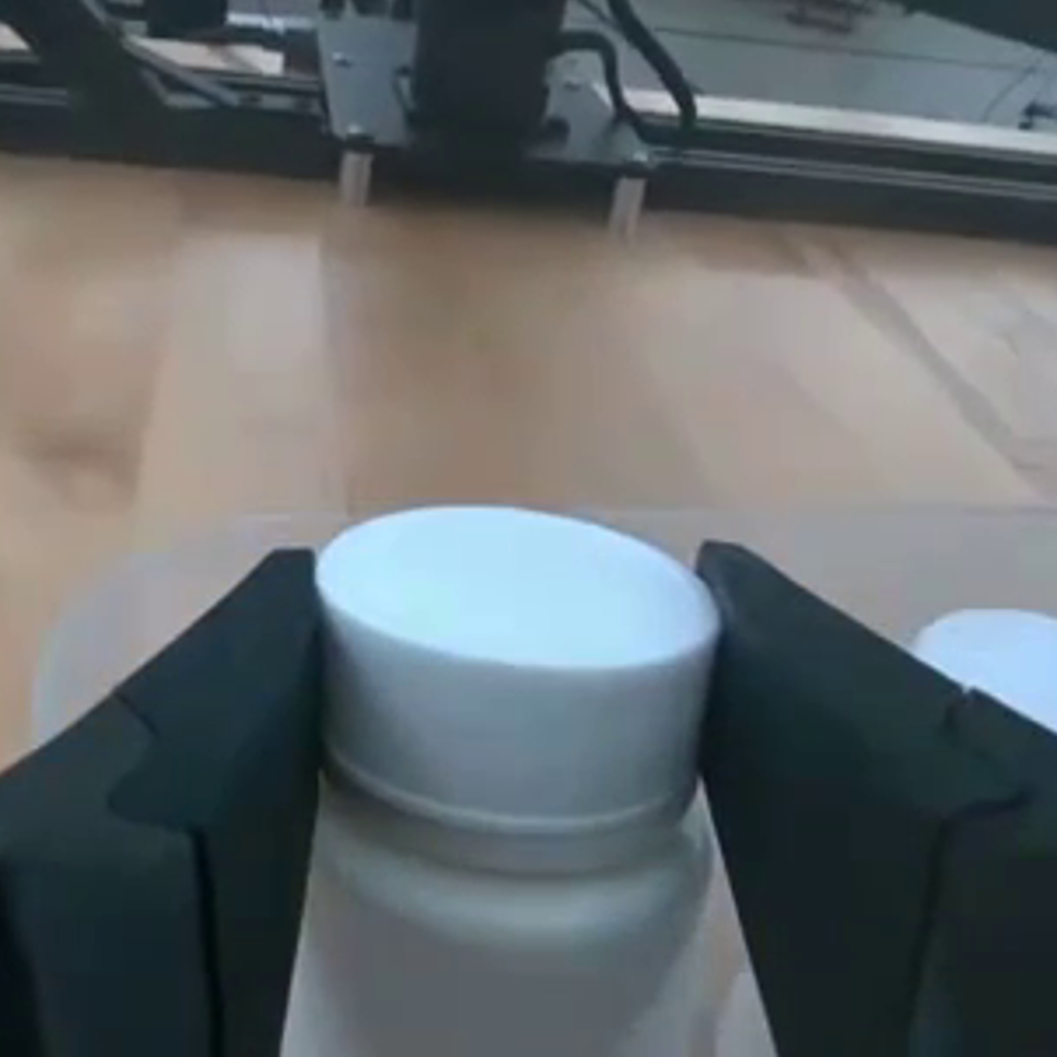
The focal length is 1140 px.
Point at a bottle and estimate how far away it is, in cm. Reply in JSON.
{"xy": [516, 845], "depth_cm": 8.4}
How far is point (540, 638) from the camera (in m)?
0.086
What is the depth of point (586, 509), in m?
0.270
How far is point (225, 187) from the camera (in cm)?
42.1
